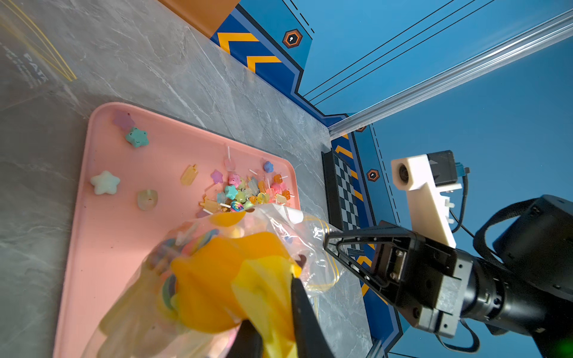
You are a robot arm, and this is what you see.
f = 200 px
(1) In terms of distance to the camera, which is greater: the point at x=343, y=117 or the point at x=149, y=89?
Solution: The point at x=343, y=117
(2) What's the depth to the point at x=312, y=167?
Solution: 61.3cm
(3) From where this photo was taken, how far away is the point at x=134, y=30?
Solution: 28.8cm
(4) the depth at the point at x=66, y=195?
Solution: 19.1cm
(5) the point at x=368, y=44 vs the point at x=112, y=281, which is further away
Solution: The point at x=368, y=44
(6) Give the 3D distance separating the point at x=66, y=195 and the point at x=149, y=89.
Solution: 16.2cm
